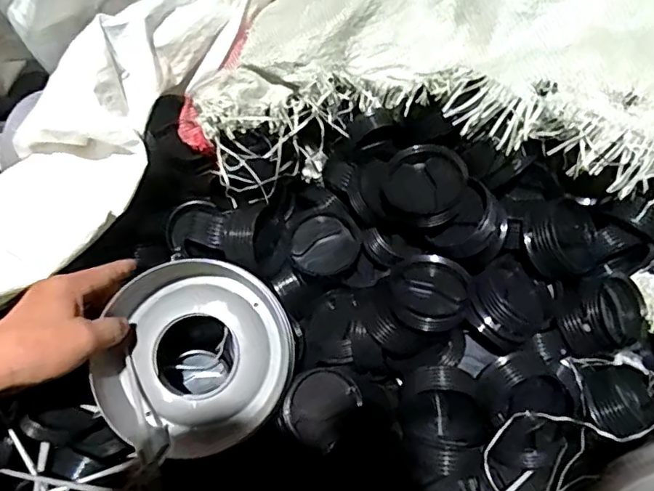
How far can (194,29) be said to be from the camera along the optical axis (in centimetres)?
53.7

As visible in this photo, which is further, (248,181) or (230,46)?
(230,46)

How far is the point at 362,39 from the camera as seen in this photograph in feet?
1.642

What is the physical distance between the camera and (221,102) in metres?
0.457

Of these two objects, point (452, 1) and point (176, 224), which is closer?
point (452, 1)

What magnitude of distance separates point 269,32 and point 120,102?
0.161 m

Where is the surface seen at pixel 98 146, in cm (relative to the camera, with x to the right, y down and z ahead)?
(-23.0, -10.0, 54.1)

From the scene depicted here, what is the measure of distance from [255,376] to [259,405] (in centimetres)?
2.7

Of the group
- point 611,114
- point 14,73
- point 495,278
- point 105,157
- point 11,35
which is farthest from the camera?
point 14,73

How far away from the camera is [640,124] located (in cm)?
42.9

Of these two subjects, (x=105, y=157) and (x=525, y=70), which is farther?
(x=105, y=157)

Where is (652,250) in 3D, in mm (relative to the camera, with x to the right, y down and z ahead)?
(292, 4, 483)

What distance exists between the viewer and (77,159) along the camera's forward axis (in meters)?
0.550

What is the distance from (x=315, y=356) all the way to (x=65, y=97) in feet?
1.064

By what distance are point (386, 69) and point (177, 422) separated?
1.186 feet

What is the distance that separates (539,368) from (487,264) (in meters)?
0.100

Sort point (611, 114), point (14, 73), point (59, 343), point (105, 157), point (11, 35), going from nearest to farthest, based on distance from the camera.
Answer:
point (59, 343) → point (611, 114) → point (105, 157) → point (11, 35) → point (14, 73)

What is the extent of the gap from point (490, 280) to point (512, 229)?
49 mm

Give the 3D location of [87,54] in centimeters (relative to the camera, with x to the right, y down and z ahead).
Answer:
(-21.0, -16.8, 47.1)

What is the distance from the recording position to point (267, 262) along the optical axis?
51.3cm

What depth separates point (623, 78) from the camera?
43.2 cm

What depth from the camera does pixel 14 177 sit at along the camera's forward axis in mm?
565

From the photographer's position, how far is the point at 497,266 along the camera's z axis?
19.05 inches
